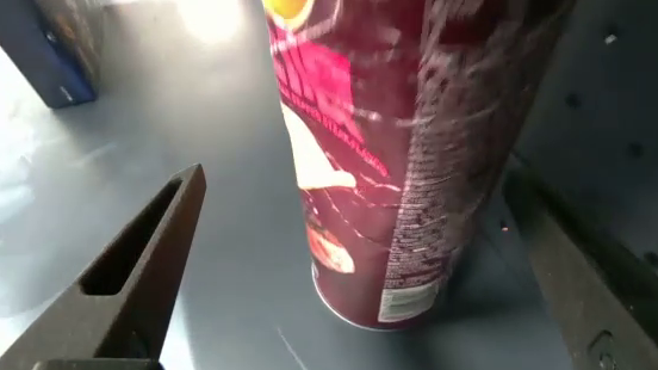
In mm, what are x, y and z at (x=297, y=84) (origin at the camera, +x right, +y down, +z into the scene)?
(-7, -23, 89)

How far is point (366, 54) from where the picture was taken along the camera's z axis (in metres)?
0.073

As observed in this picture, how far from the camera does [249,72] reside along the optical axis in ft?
1.058

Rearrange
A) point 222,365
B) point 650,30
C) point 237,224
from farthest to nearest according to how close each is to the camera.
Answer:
point 237,224 > point 222,365 > point 650,30

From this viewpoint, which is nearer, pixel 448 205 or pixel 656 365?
pixel 656 365

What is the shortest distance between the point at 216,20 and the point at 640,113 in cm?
36.3

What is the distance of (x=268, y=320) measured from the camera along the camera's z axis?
0.190 m

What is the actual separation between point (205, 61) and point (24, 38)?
12.4 centimetres

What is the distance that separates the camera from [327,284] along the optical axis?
158mm

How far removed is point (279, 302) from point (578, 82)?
0.158 metres

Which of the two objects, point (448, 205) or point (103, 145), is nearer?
point (448, 205)

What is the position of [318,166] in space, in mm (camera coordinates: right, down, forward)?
(-3, -5, 105)

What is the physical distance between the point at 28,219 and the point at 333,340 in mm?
195

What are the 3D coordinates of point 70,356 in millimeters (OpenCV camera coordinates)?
(-42, 28, 62)

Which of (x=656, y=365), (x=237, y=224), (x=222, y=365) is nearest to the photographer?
(x=656, y=365)

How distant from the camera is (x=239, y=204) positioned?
23.4 cm

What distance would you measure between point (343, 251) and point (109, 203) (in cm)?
17.7

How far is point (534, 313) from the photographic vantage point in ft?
0.615

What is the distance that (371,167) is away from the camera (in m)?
0.095

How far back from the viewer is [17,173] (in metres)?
0.256

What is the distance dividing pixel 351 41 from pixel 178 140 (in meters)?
0.228

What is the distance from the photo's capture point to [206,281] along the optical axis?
20.4 centimetres
